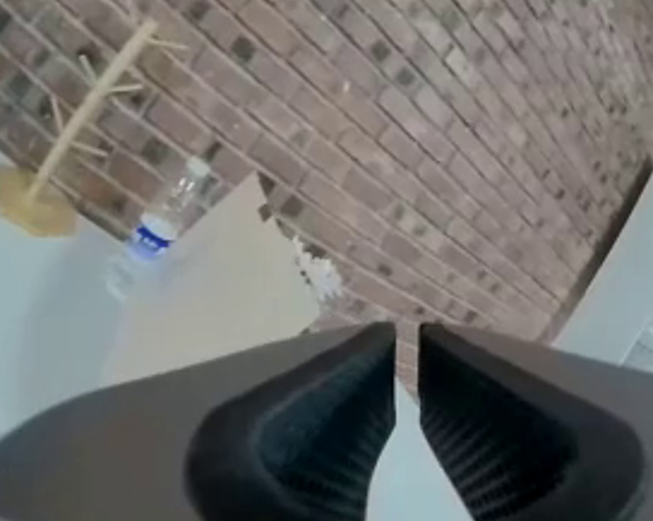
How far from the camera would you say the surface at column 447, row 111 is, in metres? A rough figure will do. 0.73 metres
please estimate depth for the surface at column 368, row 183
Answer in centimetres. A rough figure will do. 75 centimetres
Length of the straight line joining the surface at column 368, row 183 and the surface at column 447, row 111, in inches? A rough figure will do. 10 inches
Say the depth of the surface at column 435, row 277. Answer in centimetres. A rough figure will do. 93 centimetres
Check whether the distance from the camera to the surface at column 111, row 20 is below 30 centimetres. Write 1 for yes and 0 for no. 0
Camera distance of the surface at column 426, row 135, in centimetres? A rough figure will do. 74 centimetres
